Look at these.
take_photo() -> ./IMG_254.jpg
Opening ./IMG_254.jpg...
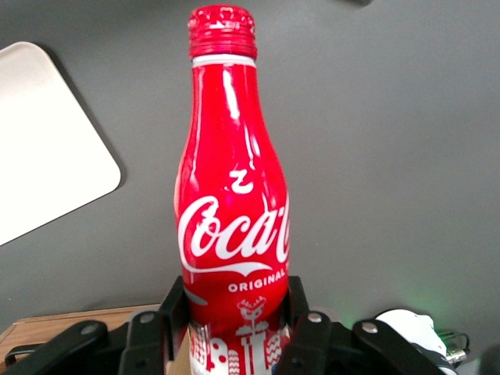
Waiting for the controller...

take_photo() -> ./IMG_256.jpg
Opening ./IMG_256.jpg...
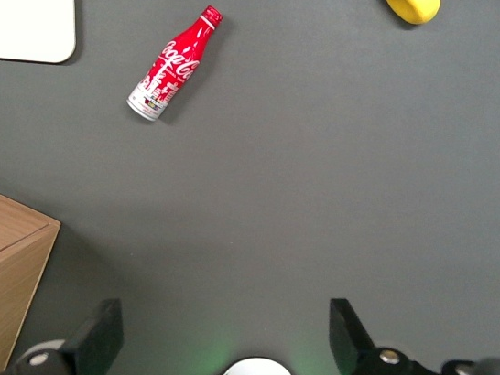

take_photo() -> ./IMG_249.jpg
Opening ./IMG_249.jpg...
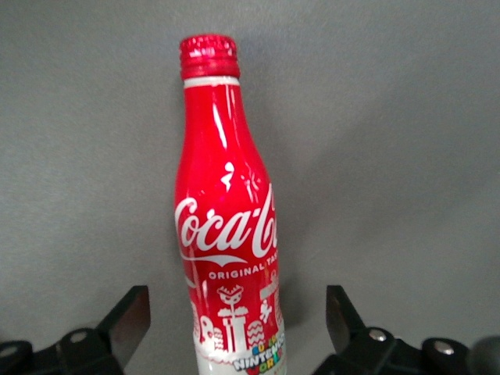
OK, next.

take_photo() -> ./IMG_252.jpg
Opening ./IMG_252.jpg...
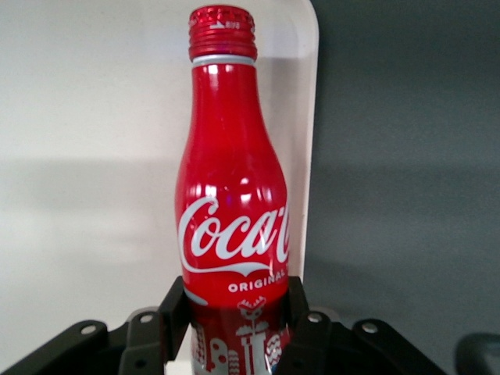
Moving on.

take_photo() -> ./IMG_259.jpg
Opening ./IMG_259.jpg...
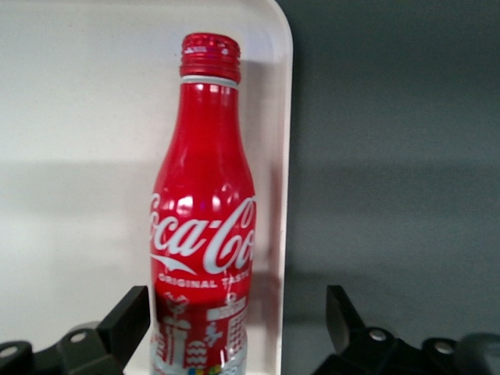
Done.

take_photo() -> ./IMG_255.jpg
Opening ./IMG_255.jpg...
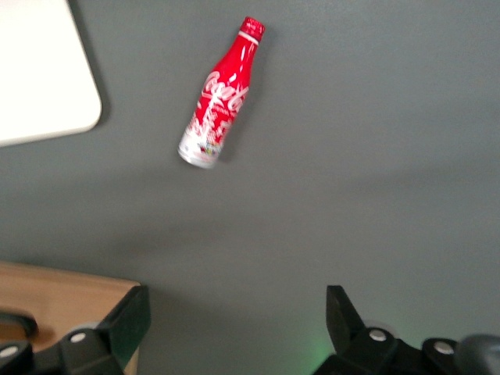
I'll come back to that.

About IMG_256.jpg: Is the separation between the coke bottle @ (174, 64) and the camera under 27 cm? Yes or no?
No
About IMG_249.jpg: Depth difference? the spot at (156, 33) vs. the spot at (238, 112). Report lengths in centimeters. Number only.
2.4
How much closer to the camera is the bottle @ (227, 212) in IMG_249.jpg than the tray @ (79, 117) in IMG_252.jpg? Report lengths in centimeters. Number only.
5.1
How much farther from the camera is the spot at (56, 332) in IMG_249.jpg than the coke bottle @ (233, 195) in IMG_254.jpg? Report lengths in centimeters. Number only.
7.4
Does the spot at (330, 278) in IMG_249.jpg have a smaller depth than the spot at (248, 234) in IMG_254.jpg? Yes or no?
No
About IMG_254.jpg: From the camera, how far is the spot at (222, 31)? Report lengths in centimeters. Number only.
10.8
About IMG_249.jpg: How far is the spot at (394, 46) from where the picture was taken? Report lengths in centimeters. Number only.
18.1
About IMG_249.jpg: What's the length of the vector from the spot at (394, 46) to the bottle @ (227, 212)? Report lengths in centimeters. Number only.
14.6
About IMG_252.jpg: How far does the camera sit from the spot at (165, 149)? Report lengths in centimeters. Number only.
18.3
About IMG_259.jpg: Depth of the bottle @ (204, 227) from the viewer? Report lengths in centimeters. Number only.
12.8
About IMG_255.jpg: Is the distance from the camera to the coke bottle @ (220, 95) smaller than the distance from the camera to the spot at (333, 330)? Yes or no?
No
